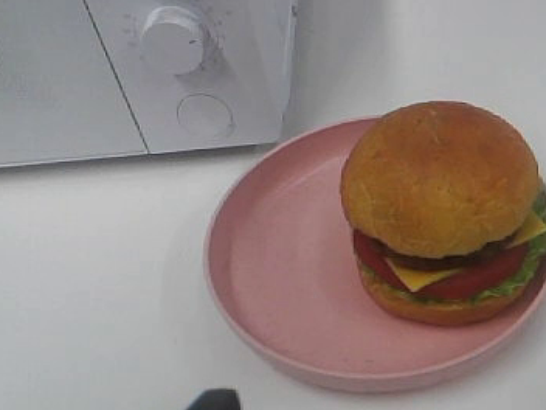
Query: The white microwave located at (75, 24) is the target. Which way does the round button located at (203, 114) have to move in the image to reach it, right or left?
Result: left
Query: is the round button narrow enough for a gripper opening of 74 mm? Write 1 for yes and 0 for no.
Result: 1
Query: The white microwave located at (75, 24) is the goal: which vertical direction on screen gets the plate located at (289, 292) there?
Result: up
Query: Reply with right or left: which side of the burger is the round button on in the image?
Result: left
